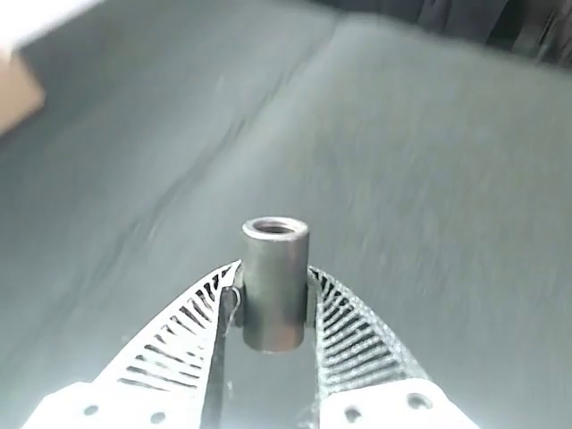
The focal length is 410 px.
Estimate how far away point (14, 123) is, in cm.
37.8
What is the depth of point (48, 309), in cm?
27.0
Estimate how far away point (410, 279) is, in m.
0.28
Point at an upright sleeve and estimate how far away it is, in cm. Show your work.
Position in the image: (275, 305)
Endpoints: (269, 352), (277, 217)
Apparent span = √((277 − 269)² + (352 − 217)²) = 135 px
Physical span ≈ 4.1 cm
Distance = focal length × physical span / apparent span = 410 × 4.1 / 135 = 12.5 cm
